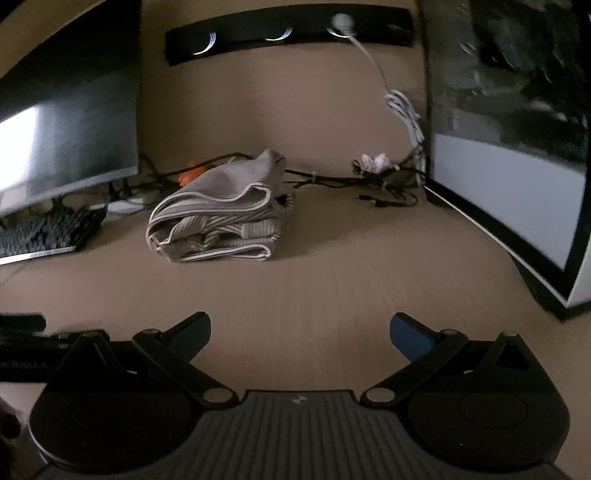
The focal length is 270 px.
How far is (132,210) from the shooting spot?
497 millimetres

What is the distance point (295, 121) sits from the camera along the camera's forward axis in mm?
488

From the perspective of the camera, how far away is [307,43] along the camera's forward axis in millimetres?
416

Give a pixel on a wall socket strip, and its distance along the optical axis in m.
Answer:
(288, 34), 0.390 m

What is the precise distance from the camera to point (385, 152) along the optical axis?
50.1 centimetres

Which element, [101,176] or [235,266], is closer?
[235,266]

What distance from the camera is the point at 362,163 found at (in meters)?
0.513

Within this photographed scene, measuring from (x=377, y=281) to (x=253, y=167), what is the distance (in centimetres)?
21.9

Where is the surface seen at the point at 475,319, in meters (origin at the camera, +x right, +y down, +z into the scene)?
(0.139, 0.057, 0.180)

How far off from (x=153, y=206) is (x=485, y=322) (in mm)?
572

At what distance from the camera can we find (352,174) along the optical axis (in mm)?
523

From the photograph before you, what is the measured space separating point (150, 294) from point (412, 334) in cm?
23.6

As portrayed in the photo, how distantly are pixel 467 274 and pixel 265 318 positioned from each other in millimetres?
196

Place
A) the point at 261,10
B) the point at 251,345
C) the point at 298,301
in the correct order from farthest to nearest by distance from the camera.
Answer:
the point at 261,10 > the point at 298,301 > the point at 251,345

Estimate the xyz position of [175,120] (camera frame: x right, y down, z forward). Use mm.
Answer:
(-256, -264, 490)

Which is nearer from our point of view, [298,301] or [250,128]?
[298,301]

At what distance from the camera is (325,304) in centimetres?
21.9

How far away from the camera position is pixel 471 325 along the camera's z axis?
17.6 centimetres
